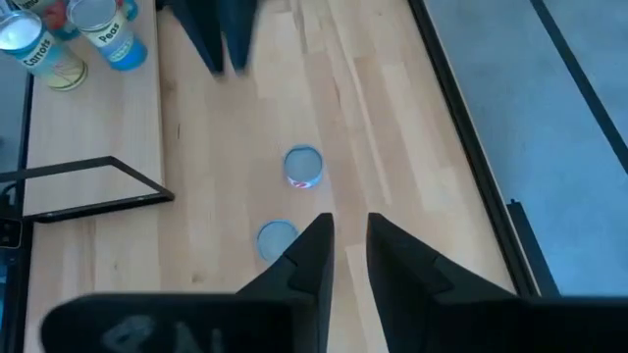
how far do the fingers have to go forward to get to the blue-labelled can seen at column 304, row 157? 399 mm
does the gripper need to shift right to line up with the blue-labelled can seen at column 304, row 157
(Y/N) N
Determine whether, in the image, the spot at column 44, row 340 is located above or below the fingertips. below
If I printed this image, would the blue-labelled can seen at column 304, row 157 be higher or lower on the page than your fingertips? higher
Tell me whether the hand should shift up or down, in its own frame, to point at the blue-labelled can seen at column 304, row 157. down
